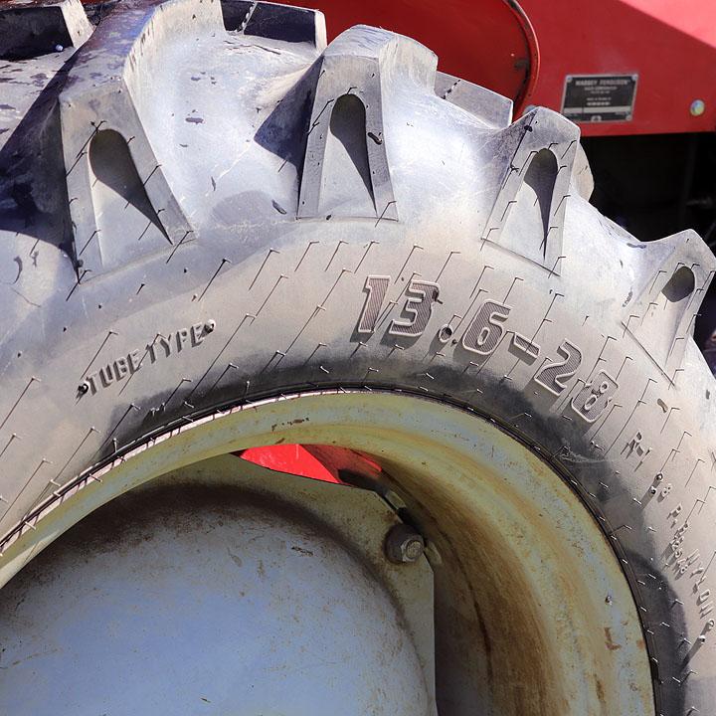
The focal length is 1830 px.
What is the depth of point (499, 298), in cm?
181.6
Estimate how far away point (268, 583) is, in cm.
188.5
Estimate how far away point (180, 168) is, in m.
1.69
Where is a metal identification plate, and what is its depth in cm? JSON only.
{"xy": [600, 96], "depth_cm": 221.9}
